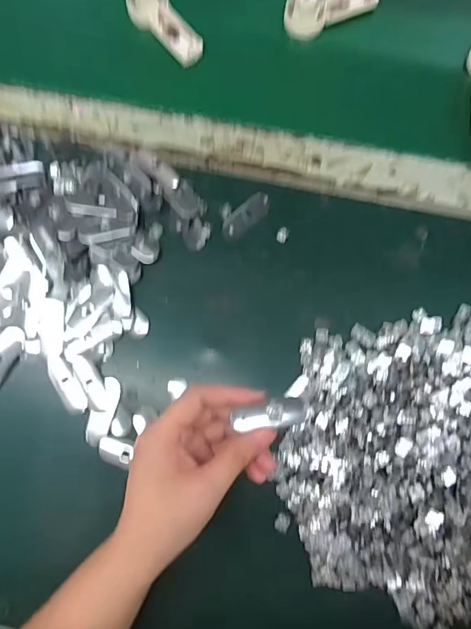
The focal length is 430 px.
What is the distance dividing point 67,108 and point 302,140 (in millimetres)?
222

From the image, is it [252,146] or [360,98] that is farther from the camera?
[360,98]

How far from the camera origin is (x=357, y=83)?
0.50 meters

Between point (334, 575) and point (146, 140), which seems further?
point (146, 140)

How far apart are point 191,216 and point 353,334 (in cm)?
17.5

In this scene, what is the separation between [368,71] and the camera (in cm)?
48.9

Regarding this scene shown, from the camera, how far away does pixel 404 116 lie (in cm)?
48.3

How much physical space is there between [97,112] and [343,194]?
241mm

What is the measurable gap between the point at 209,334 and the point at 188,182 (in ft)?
0.46

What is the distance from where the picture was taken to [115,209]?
38.7cm

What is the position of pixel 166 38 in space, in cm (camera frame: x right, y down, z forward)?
(-6.6, -26.6, 43.6)

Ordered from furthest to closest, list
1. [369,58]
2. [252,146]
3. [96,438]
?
1. [369,58]
2. [252,146]
3. [96,438]

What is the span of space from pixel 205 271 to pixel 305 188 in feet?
0.39

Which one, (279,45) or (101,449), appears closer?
(101,449)

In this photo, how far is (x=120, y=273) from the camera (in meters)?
0.37

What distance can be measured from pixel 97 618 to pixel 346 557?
178mm

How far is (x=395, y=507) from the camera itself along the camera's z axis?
0.31 metres

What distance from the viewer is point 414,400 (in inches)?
13.12

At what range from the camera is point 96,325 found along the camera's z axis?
367 mm

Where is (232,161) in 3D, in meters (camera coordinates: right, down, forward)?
(-0.002, -0.138, 0.400)

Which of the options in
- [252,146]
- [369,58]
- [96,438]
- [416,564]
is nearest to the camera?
[416,564]

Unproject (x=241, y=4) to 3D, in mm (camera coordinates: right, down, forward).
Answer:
(7, -341, 497)

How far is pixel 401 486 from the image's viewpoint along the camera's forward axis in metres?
0.31
